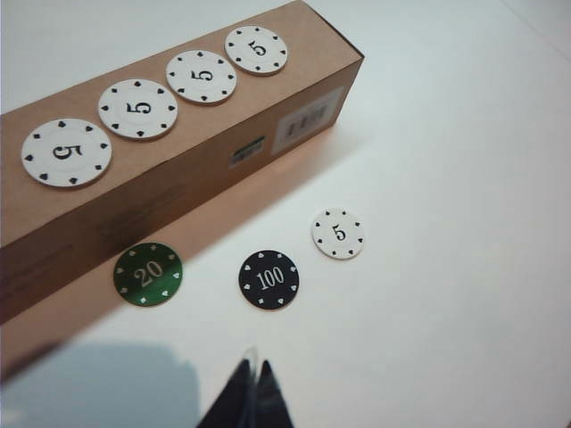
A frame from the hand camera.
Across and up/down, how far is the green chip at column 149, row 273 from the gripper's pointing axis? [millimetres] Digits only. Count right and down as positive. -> [-77, 68]
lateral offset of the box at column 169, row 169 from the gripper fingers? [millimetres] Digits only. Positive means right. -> -56
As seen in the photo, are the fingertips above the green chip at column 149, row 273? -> no
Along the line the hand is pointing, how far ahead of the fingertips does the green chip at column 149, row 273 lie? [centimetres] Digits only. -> 12.9
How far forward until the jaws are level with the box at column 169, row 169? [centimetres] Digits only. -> 13.0
